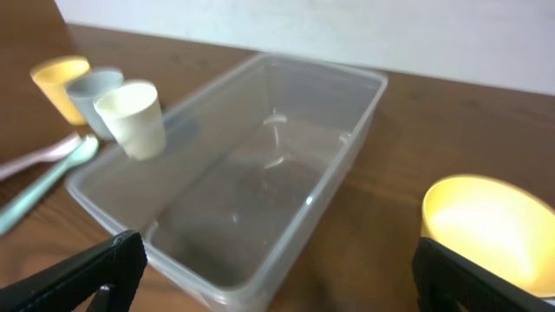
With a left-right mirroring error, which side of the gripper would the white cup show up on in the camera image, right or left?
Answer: right
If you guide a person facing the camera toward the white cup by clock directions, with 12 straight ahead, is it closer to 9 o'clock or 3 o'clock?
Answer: 3 o'clock
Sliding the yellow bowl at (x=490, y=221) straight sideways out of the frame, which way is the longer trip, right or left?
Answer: left
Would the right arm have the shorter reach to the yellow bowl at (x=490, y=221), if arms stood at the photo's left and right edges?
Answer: yes
